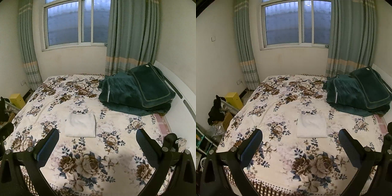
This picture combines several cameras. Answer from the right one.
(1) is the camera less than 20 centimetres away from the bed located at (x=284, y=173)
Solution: no
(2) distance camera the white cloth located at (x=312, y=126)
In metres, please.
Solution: 0.771 metres
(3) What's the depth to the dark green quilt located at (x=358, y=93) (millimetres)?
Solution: 807 millimetres
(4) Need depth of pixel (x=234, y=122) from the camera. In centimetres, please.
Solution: 84.5 centimetres
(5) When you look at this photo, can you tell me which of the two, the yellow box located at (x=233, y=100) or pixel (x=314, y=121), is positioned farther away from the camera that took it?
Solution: the yellow box located at (x=233, y=100)
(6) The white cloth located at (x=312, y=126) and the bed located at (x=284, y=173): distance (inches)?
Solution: 18.1 inches
